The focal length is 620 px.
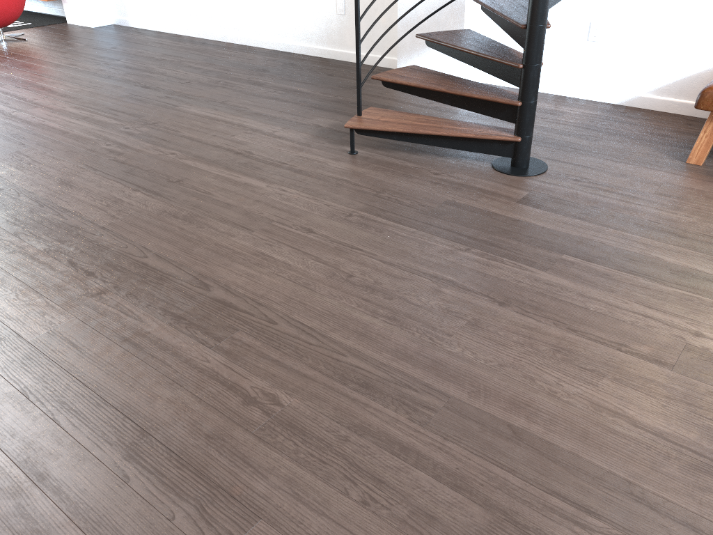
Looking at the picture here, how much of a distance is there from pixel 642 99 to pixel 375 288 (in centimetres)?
293

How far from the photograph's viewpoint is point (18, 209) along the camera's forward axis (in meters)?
3.10

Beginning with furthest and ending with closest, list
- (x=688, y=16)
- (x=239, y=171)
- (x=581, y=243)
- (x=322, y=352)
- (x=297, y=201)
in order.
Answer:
(x=688, y=16) > (x=239, y=171) > (x=297, y=201) > (x=581, y=243) > (x=322, y=352)

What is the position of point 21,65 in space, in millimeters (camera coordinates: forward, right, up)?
(5914, -3204, 1937)

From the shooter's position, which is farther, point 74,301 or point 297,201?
point 297,201

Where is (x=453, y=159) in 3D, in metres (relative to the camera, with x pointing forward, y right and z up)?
(3.54, 0.56, 0.62)

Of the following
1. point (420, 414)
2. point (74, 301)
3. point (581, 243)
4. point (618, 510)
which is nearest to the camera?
point (618, 510)

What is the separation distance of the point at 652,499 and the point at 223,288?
1.62 metres

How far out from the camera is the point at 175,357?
6.75 feet

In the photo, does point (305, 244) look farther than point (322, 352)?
Yes

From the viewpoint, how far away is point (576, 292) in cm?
233

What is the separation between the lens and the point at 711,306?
2.23m

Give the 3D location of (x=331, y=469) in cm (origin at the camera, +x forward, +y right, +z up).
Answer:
(164, -7, -54)

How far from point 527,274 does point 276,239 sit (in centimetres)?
109

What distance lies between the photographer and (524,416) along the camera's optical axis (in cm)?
179

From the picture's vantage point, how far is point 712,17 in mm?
3809

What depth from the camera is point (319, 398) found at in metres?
1.87

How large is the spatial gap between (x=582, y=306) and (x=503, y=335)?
0.36m

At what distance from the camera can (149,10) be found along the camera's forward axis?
7263 millimetres

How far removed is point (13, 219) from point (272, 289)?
4.90 feet

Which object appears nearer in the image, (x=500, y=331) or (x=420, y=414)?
(x=420, y=414)

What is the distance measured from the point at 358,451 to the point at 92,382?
0.90 meters

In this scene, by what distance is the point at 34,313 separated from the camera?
2.30 metres
